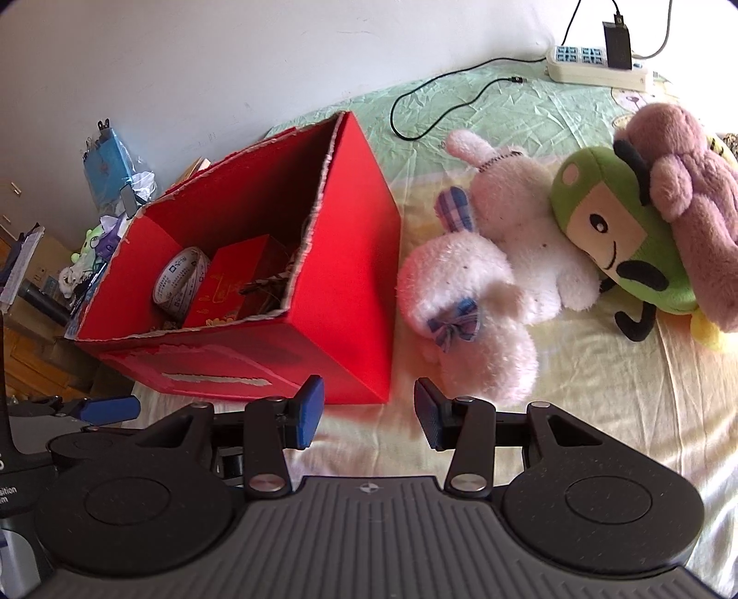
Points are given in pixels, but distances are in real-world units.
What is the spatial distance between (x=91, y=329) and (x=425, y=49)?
0.589 metres

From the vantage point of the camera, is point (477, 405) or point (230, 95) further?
point (230, 95)

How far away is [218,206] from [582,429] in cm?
34.4

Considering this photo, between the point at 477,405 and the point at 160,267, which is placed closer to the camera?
the point at 477,405

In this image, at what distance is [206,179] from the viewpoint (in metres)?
0.286

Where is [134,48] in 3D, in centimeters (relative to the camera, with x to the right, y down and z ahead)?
(-48.2, -51.0, 43.0)

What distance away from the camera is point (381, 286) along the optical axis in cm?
24.1

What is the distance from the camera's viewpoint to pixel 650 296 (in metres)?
0.141

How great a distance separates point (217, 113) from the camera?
58.2 centimetres

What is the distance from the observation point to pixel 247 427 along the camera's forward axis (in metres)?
0.074

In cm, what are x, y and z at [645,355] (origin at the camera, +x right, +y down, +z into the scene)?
(17.6, 3.8, 16.5)

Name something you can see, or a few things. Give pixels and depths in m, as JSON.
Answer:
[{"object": "pink plush bunny", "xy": [475, 295], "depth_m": 0.181}]

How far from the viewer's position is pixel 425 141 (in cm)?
37.3

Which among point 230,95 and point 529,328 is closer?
point 529,328

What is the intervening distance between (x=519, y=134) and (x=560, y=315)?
22.4 cm

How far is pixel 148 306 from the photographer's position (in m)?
0.318

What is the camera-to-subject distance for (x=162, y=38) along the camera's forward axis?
422 millimetres

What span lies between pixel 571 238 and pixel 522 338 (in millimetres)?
75
